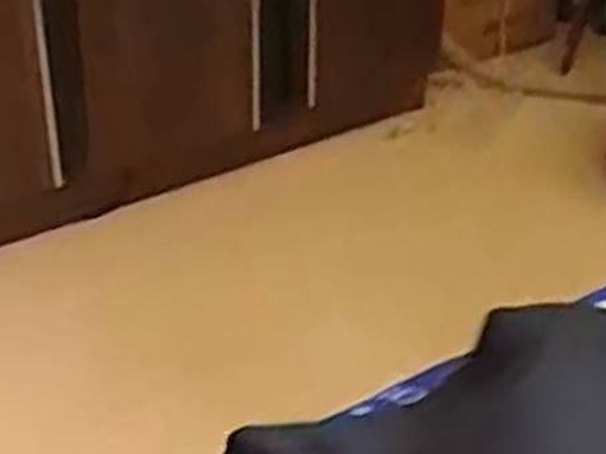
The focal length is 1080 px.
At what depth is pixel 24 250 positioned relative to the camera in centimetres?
164.0

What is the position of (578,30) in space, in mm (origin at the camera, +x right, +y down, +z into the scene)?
(605, -432, 2371)

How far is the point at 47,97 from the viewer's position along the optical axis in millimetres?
1561

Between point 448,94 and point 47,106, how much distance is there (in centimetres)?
81.9

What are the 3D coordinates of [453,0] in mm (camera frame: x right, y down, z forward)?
(298, -448, 2131)

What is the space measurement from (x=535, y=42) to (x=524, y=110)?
361mm

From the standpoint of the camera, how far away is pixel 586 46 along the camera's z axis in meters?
2.383

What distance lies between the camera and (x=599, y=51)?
2.391 m

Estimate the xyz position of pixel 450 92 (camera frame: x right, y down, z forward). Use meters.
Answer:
(0.283, -0.259, 2.071)

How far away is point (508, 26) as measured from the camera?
89.52 inches

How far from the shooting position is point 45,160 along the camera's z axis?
164.2cm

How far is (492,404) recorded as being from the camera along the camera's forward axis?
0.568 m

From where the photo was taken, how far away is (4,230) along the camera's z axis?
158.9cm

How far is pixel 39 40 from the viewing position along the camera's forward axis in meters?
1.384

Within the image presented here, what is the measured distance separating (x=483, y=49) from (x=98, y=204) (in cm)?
89.8
